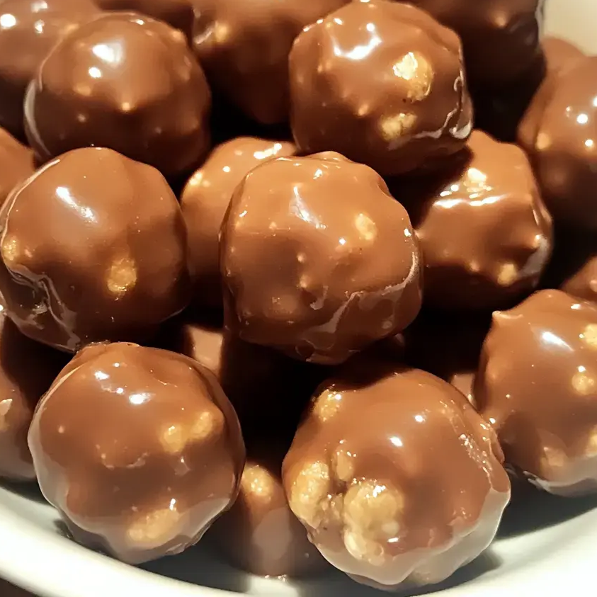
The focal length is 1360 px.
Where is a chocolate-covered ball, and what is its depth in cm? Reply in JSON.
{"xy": [396, 478], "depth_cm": 18.0}
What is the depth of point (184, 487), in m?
0.181
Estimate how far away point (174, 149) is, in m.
0.213
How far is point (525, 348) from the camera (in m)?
0.195
